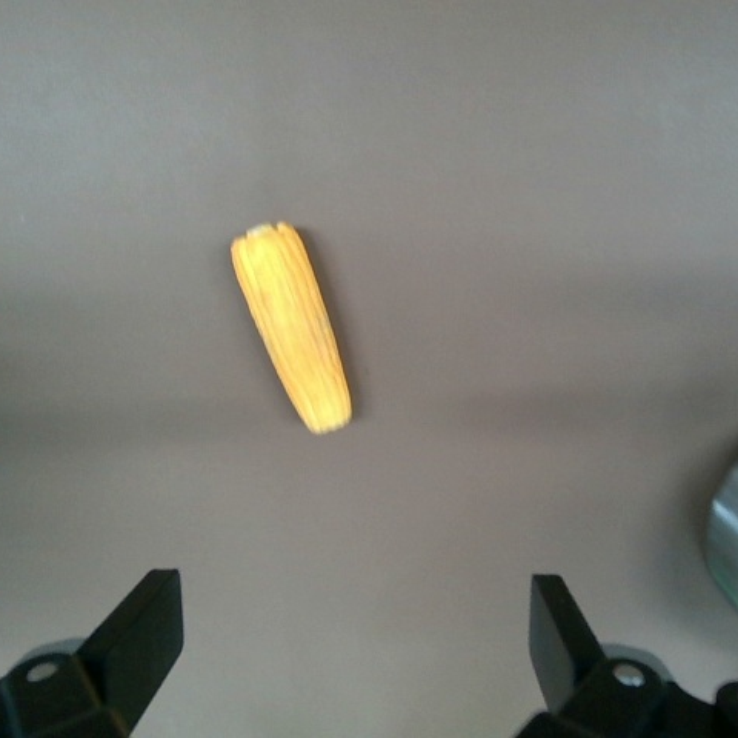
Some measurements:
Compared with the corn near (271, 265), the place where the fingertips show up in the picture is lower.
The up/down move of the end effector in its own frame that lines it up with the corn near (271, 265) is 10 centimetres up.
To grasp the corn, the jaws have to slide left.
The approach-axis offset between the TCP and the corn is 25 centimetres.
